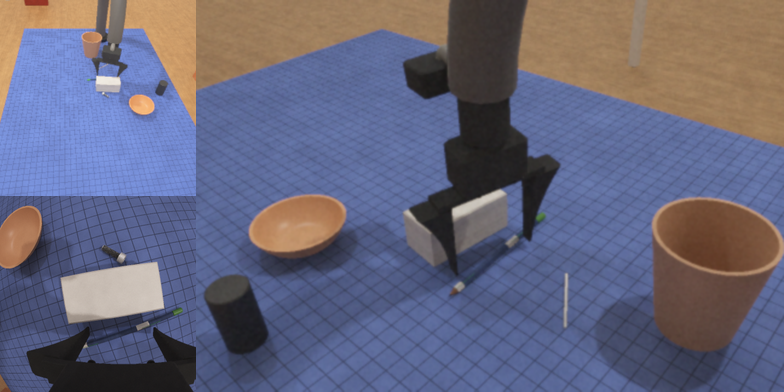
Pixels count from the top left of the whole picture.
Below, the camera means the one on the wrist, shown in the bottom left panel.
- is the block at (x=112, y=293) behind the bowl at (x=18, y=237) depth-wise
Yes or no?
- No
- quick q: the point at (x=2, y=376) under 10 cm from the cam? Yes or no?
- No
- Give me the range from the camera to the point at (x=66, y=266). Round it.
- 16 cm
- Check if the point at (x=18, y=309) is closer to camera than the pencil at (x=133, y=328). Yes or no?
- No
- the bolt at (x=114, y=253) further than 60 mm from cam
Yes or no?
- Yes
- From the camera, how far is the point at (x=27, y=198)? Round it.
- 17 cm
